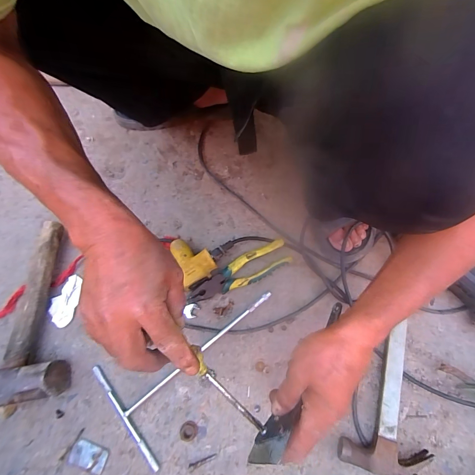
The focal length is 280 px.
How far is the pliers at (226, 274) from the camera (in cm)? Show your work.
Edges: (187, 294), (283, 246)
Physical size across the line of sight ≈ 19.2 cm
Apparent size = √((283 − 187)² + (294 − 246)²) = 107 px
Depth = focal length × physical size / apparent size = 280 × 19.2 / 107 = 50.2 cm
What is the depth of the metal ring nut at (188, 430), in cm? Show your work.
Edges: (188, 420), (188, 441)
Physical size across the line of sight ≈ 3.2 cm
Apparent size = 441 − 420 = 21 px
Depth = focal length × physical size / apparent size = 280 × 3.2 / 21 = 42.7 cm
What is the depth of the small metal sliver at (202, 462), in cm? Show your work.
Edges: (188, 468), (217, 453)
Physical size across the line of sight ≈ 4.7 cm
Apparent size = √((217 − 188)² + (468 − 453)²) = 33 px
Depth = focal length × physical size / apparent size = 280 × 4.7 / 33 = 39.9 cm
